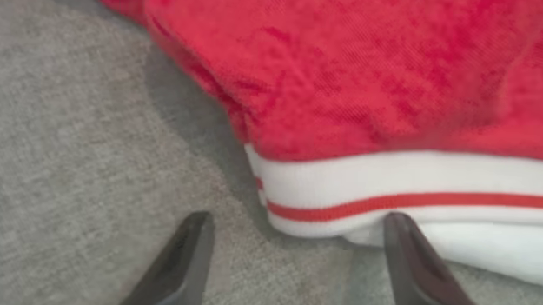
Report the depth value at the spot at pixel <188, 84>. Reply in plain English.
Along the camera's viewing axis, the spot at pixel <188, 84> is 11 cm out.
Is the spot at pixel <449, 195> less than 4.6 cm out from the lens?
No
What's the distance from my viewpoint to the spot at pixel <425, 106>? Reply in plain English.
The photo places the spot at pixel <425, 106> at a depth of 9 cm.
Looking at this photo, what's the depth of the spot at pixel <114, 278>? Reply in plain English.
From where the picture was taken, the spot at pixel <114, 278> is about 9 cm away.
Camera-to-spot at pixel <414, 211> range? Reply in plain English.
The range from the camera to the spot at pixel <414, 211> is 10 cm.
From this vantage point, how far off is the spot at pixel <335, 90>? Reply in plain English.
The distance from the camera to the spot at pixel <335, 90> is 8 cm.
How far does the camera sit from the spot at pixel <6, 123>? Reply in plain English.
In this image, the depth of the spot at pixel <6, 123> is roughly 9 cm.
